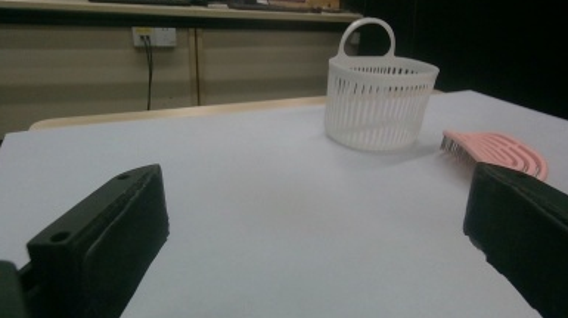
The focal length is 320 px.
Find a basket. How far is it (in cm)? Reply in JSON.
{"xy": [378, 102], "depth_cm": 35.4}
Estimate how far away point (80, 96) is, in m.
1.309
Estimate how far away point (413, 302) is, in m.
0.198
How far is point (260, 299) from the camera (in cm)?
19.2
